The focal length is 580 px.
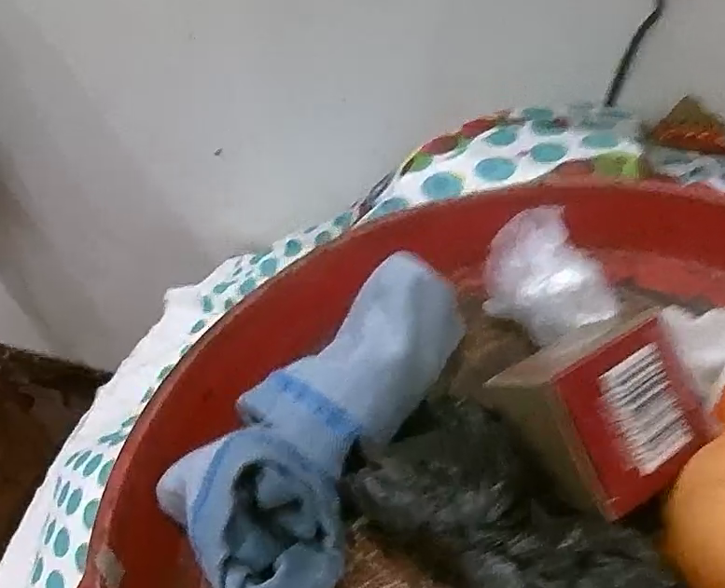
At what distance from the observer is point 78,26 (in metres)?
0.66

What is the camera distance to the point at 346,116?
0.55m

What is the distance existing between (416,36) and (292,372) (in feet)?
1.18

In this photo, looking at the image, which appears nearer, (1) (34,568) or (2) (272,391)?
(2) (272,391)

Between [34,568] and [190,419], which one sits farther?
[34,568]

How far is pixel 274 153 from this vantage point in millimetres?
630

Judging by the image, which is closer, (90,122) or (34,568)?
(34,568)

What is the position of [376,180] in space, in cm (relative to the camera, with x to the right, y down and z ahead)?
(1.1, -11.6, 57.8)

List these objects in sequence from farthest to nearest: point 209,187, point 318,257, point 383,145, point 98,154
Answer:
point 98,154 > point 209,187 > point 383,145 > point 318,257

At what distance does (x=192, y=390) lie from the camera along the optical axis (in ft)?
0.75

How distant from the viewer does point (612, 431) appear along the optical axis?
0.13 meters

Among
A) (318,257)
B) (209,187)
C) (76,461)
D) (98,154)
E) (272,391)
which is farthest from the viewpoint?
(98,154)

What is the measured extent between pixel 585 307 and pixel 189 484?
15.6 centimetres

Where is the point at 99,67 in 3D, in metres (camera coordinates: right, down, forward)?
(-0.364, -0.325, 0.686)

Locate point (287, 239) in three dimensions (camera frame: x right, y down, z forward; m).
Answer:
(-0.085, -0.063, 0.648)

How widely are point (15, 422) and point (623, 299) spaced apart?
5.109 ft

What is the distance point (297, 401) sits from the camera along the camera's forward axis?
198 millimetres

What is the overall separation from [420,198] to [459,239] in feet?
0.21

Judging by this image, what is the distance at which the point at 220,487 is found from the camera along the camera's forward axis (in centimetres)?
15.3

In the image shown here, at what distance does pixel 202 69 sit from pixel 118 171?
0.910ft

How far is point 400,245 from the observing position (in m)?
0.29

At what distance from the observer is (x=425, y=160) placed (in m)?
0.40

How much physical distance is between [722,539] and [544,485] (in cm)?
5.5
